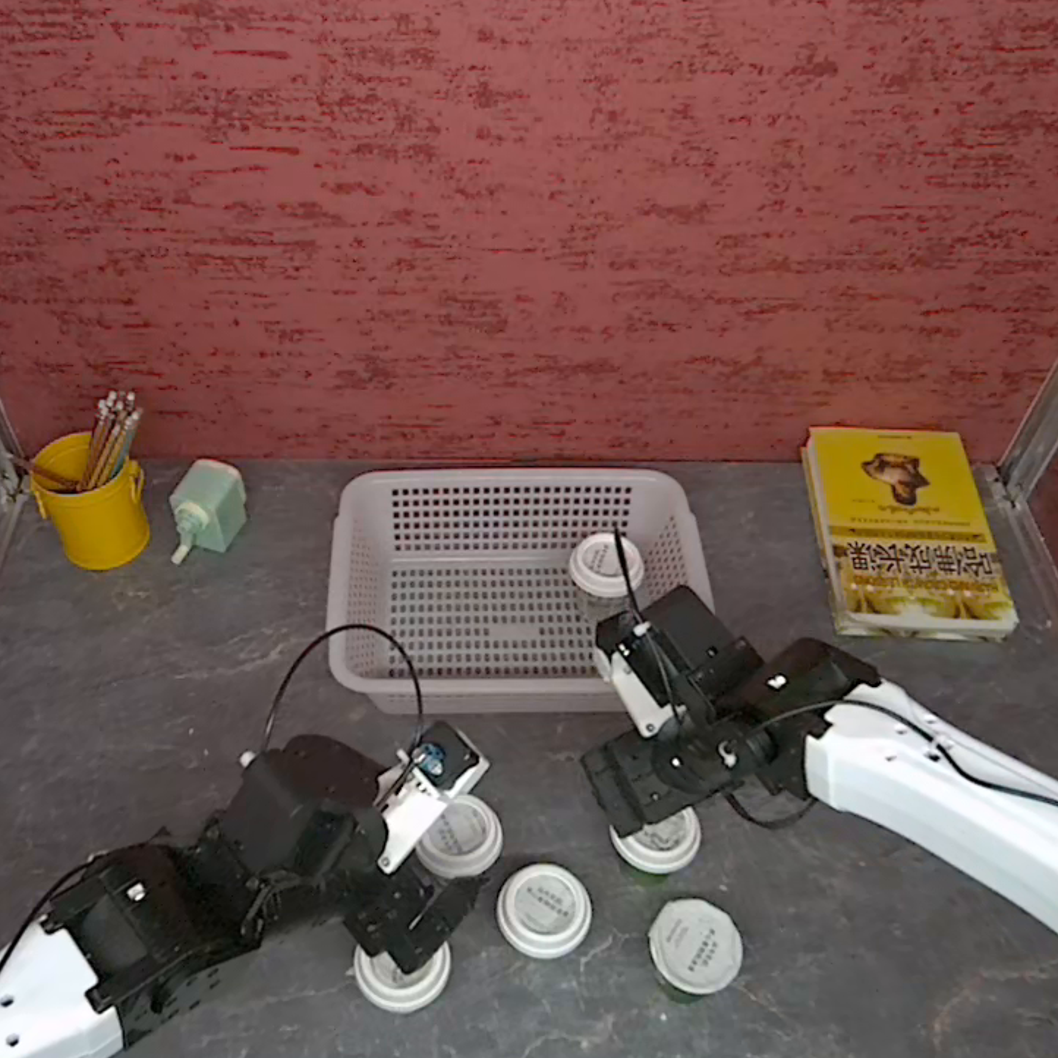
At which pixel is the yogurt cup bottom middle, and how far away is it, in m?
(544, 910), 0.837 m
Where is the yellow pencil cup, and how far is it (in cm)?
(103, 526), 110.1 cm
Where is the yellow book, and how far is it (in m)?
(903, 523), 1.145 m
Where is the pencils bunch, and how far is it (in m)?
(115, 422), 1.036 m
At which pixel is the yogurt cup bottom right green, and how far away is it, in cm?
(695, 944), 82.2 cm
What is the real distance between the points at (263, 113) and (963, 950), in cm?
93.6
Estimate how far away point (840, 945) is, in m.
0.887
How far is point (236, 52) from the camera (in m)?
0.892
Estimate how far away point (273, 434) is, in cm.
124.1
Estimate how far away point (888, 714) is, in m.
0.567
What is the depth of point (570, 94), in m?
0.924
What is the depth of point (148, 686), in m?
1.039
